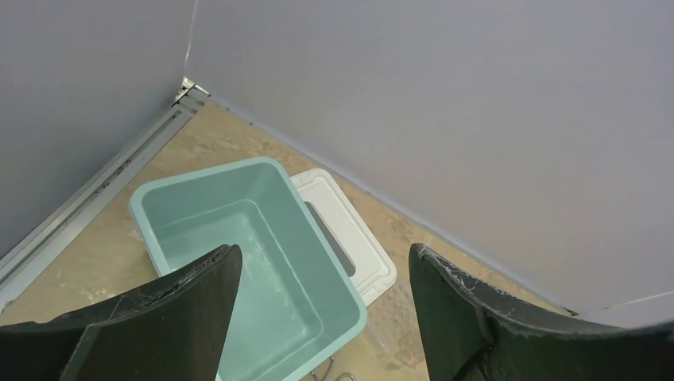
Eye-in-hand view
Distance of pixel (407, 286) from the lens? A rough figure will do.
71 centimetres
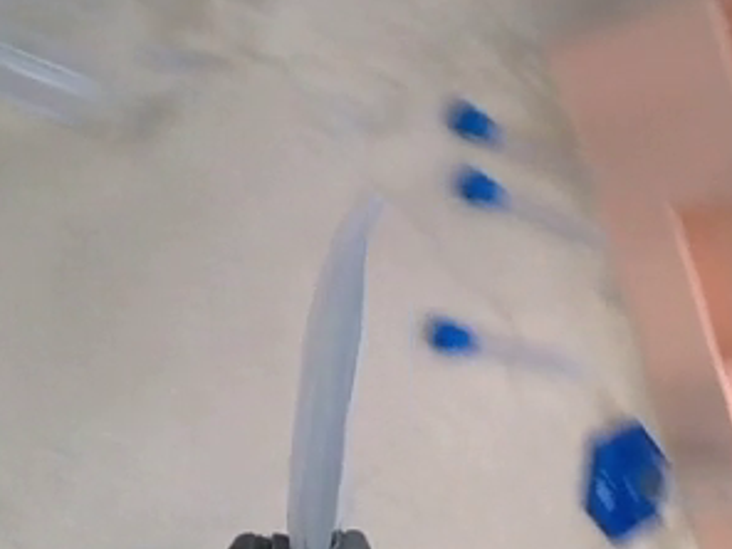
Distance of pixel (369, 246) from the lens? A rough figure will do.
42 centimetres
